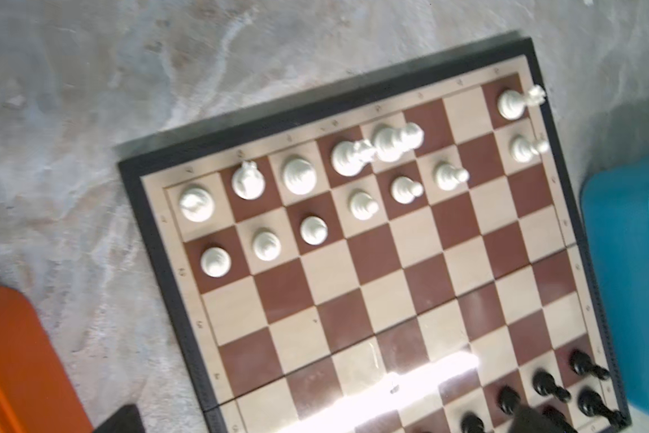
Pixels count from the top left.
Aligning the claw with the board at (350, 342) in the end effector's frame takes 1.8 cm to the right and 9.7 cm down.
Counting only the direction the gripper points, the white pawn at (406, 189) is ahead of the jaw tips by 16.3 cm.
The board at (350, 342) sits 15.6 cm from the gripper's fingertips.
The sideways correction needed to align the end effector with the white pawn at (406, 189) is 5.5 cm to the right.
